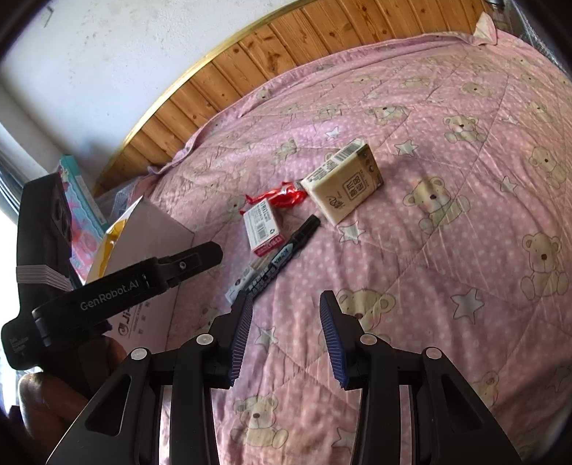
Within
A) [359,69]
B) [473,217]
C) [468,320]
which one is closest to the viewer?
[468,320]

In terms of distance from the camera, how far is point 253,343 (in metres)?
0.201

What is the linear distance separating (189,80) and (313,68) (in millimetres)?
350

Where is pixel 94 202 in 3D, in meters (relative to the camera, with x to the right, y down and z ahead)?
(-0.777, -0.130, 0.663)

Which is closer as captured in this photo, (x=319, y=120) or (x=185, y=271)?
(x=185, y=271)

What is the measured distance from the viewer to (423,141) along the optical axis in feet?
0.711

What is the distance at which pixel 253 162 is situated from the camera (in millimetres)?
404

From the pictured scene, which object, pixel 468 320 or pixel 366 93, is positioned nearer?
pixel 468 320

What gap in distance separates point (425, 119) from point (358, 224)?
18.8 cm

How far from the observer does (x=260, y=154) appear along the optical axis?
1.328ft

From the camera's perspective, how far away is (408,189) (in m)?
0.200

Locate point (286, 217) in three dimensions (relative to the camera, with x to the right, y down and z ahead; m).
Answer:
(0.000, -0.018, 0.272)

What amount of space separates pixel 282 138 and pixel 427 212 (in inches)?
11.33

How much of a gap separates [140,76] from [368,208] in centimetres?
74.0

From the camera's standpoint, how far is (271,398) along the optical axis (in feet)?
0.519

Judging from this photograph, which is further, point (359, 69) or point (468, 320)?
point (359, 69)

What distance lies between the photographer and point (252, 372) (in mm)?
182

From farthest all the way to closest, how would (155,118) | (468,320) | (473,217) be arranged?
(155,118)
(473,217)
(468,320)

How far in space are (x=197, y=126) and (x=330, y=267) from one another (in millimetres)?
652

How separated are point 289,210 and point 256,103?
434 millimetres

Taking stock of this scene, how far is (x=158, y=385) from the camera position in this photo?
0.196 feet

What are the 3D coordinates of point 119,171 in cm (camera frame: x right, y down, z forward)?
(-72.8, -27.3, 76.2)

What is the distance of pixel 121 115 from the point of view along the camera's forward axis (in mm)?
555
